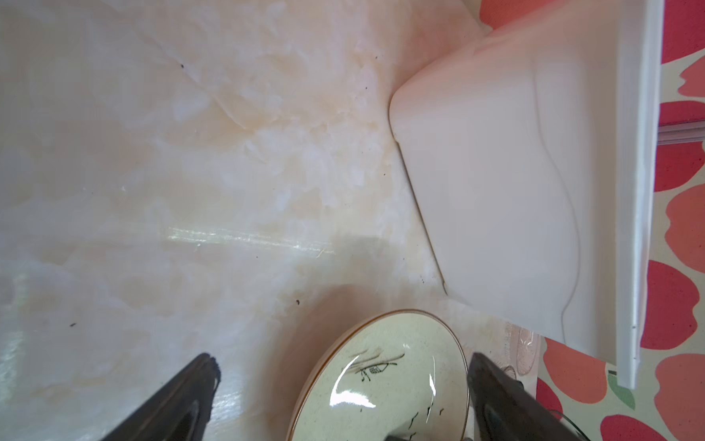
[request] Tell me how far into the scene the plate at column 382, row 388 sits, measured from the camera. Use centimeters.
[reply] 24.2 cm
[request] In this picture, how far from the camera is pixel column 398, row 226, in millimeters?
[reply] 299 mm
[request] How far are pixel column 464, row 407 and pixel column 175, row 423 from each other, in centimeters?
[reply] 27.3 cm
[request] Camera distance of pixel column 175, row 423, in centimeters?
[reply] 7.2 cm
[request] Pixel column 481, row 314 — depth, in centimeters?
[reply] 46.6 cm
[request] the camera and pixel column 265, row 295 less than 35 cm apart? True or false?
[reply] True
